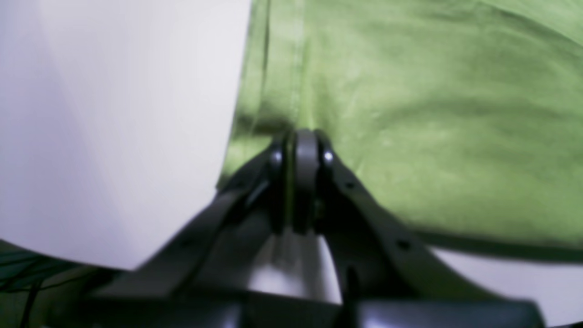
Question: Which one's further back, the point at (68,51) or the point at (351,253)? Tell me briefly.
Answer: The point at (68,51) is further.

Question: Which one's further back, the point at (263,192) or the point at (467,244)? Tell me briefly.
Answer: The point at (467,244) is further.

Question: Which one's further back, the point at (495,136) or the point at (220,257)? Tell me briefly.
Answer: The point at (495,136) is further.

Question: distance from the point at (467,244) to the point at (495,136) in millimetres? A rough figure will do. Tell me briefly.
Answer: 65 mm or so.

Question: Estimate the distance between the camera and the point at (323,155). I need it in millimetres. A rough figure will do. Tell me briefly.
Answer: It's about 96 mm away.

